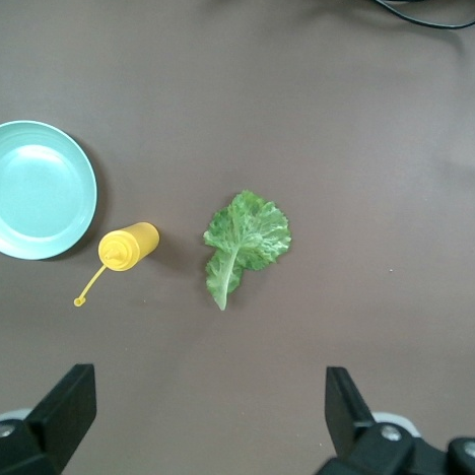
> how far left or right do the fingers have to go to be in line with the yellow squeeze bottle
Report lengths in centimetres. Tell me briefly.
My estimate is 11.9 cm to the left.
> Estimate the left/right move needed to align the gripper with the green lettuce leaf. Report lengths in centimetres. Tell me briefly.
Maybe 2.9 cm to the right.
> Along the direction of approach, how far does the yellow squeeze bottle lie ahead of the tips in centimetres? Tell me briefly.
28.5 cm along the approach axis.
